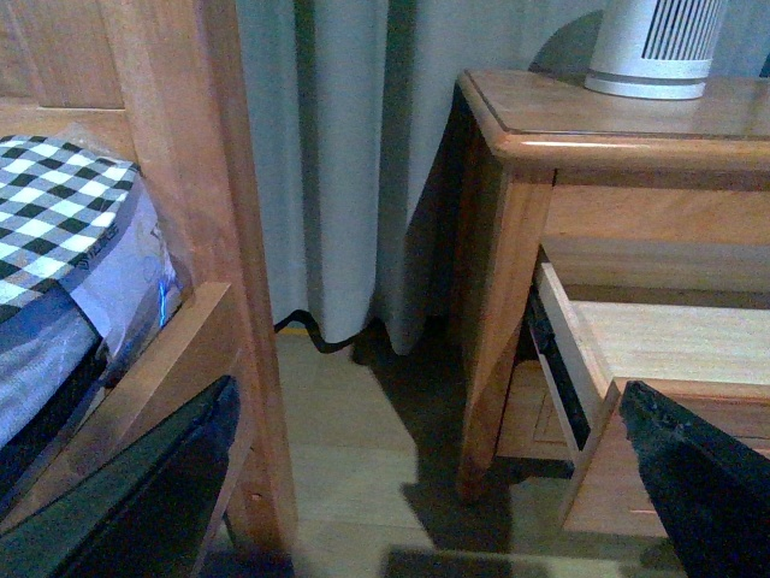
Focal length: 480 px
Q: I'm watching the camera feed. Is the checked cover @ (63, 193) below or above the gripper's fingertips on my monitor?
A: In the image, the checked cover @ (63, 193) is above the gripper's fingertips.
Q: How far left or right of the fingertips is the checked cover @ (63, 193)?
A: 19.1 cm to the left or so.
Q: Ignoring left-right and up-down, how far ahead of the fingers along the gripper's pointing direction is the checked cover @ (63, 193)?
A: Approx. 18.6 cm.
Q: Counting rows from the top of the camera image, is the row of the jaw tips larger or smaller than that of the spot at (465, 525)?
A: The row number is smaller for the jaw tips.
